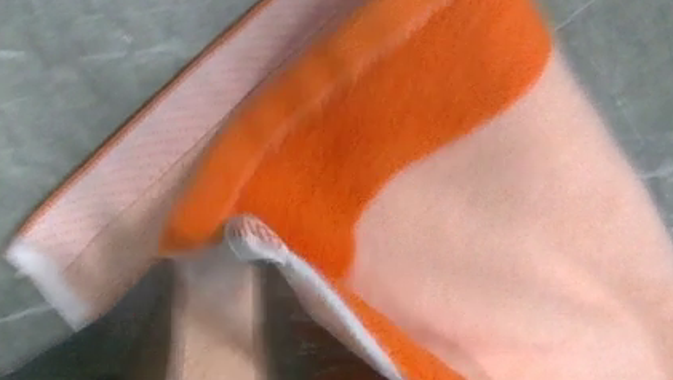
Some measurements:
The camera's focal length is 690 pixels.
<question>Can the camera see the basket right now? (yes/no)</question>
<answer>no</answer>
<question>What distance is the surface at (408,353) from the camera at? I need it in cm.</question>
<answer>21.5</answer>
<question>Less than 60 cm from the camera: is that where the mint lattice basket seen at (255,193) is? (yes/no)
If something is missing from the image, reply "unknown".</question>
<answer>unknown</answer>
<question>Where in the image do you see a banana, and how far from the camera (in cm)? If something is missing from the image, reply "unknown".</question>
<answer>unknown</answer>
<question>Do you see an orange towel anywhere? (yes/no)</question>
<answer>yes</answer>
